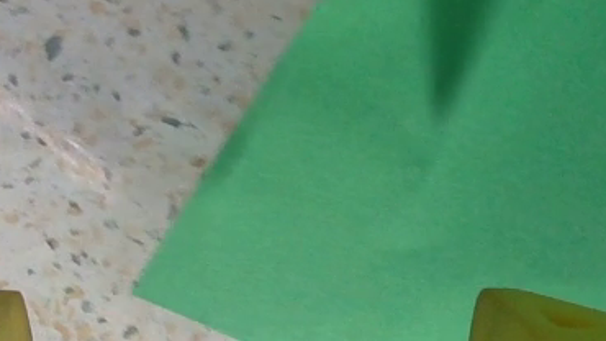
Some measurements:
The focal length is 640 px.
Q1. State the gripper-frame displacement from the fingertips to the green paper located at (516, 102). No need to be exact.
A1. Estimate: 49 millimeters to the right, 17 millimeters up and 36 millimeters forward.

